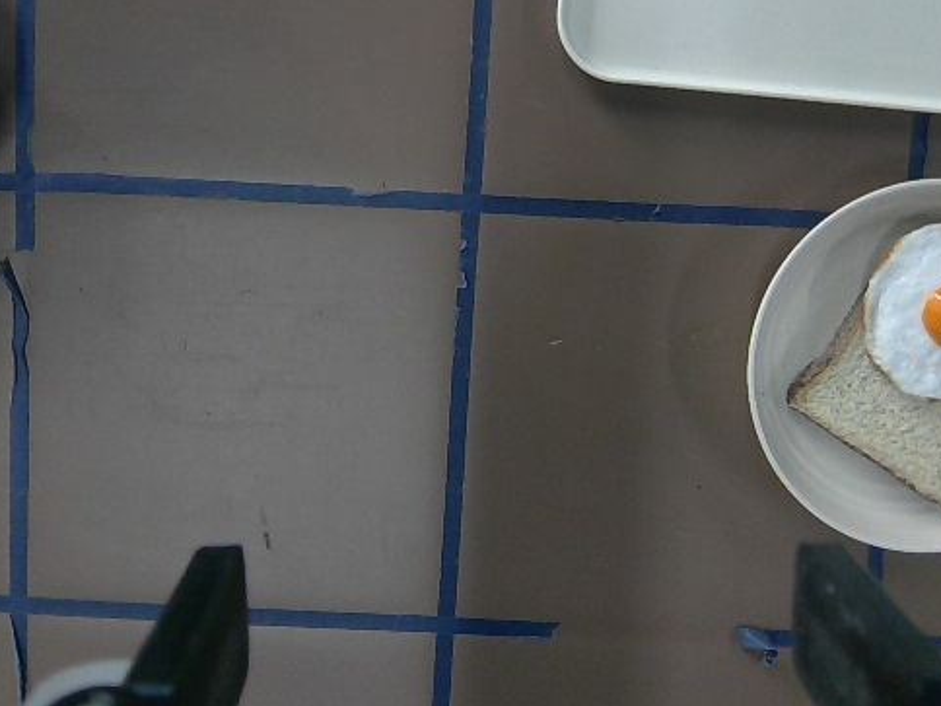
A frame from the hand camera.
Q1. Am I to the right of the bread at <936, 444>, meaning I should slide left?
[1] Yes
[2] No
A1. 2

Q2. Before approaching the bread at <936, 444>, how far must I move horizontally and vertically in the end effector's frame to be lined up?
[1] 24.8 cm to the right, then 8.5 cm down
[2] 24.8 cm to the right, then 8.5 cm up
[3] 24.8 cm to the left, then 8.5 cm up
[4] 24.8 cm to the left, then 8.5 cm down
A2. 1

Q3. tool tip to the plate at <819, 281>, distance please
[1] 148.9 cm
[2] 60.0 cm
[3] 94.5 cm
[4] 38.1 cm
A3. 4

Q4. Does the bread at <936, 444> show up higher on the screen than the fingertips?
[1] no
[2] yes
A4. 2

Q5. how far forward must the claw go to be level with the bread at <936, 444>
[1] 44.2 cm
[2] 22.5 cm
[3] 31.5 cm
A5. 3

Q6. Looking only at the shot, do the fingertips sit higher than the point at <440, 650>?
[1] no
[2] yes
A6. 2

